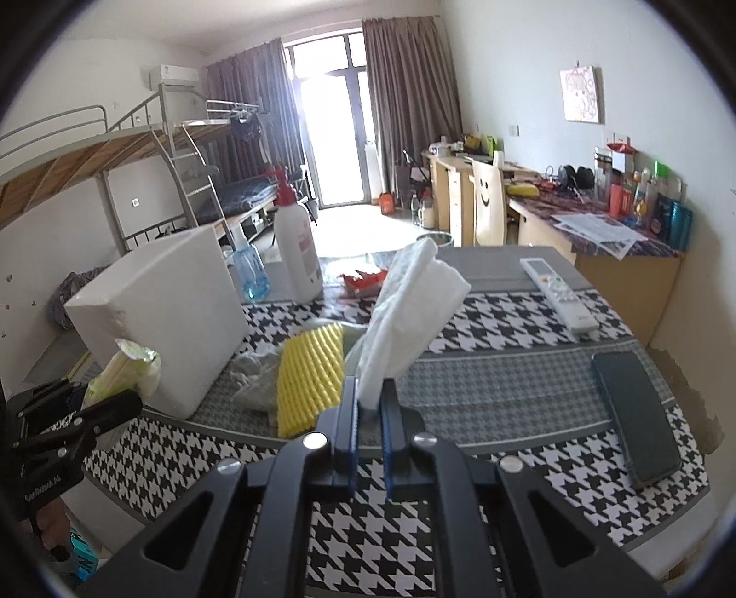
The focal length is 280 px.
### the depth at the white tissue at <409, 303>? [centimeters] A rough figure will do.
14 centimeters

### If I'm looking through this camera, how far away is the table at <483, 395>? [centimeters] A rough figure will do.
25 centimeters

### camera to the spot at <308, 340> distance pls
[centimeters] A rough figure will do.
27 centimeters

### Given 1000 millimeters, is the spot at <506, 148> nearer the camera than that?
No

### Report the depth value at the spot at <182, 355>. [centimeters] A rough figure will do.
25 centimeters

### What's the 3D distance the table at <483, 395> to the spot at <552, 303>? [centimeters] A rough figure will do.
19 centimeters

